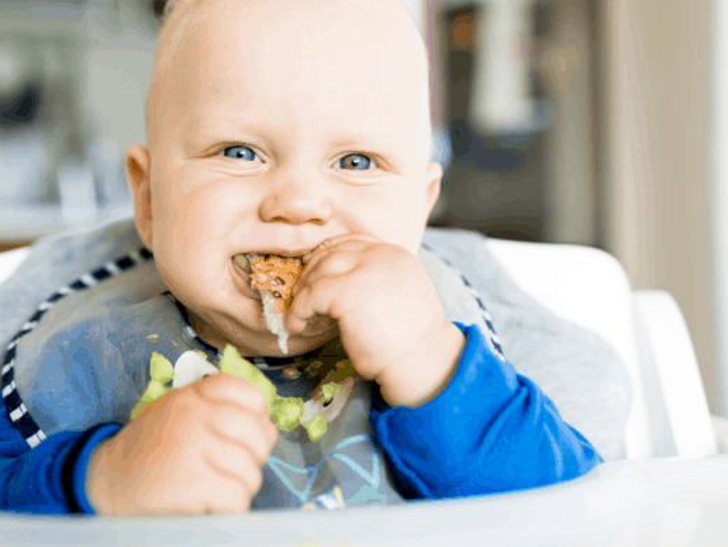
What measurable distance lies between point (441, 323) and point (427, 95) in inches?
5.8

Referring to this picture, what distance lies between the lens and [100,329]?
20.9 inches

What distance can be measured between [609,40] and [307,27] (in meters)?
1.65

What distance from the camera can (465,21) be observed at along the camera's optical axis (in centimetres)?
220

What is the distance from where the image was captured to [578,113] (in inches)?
79.7

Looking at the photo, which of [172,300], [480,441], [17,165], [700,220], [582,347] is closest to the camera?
[480,441]

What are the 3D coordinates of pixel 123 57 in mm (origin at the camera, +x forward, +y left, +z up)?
(2031, 602, 543)

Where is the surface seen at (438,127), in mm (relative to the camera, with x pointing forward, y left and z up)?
(2098, -175, 356)

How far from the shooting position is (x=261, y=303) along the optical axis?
0.47 meters

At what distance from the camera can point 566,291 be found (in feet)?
2.58

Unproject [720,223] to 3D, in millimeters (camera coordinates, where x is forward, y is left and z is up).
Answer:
(1622, -632, 89)

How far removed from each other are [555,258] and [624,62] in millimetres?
1288

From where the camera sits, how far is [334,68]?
463 millimetres

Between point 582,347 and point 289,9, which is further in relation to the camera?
point 582,347

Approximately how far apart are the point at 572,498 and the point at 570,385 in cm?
35

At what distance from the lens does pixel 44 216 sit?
1.94m

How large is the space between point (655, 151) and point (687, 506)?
1.48m

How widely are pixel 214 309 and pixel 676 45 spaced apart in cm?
149

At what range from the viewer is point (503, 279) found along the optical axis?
2.52 ft

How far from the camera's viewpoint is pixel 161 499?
1.08ft

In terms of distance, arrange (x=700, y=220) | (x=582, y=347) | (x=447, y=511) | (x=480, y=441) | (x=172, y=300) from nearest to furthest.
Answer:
(x=447, y=511)
(x=480, y=441)
(x=172, y=300)
(x=582, y=347)
(x=700, y=220)

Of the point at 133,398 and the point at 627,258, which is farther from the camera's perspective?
the point at 627,258

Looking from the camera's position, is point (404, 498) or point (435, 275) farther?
point (435, 275)
